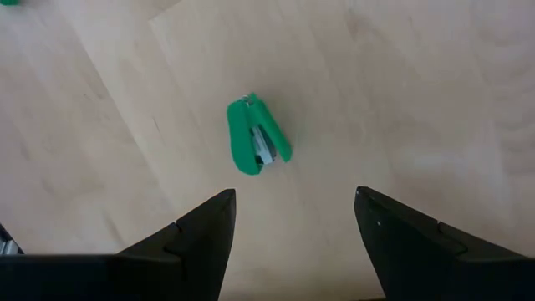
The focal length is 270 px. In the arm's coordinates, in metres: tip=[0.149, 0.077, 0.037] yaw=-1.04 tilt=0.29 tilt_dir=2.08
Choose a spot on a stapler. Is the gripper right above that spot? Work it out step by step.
Stapler: pixel (259, 140)
Going straight down, the gripper lands at: (310, 161)
Gap right in the image ≈ -0.024 m
Gap up in the image ≈ 0.014 m
Image right, in the arm's axes = (cos(yaw), sin(yaw)) = (cos(-1.04), sin(-1.04)) = (0.506, -0.862)
Image up, in the arm's axes = (-sin(yaw), cos(yaw)) = (0.862, 0.506)
Move = gap right × image right + gap up × image up = -0.024 × (0.506, -0.862) + 0.014 × (0.862, 0.506) = (0.000, 0.028) m
Target = tip + move = (0.149, 0.077) + (0.000, 0.028) = (0.149, 0.105) m
Length of the move = √(0.000² + 0.028²) = 0.028 m
Lined up (within 0.02 m)? 0.028 ≥ 0.02, so no
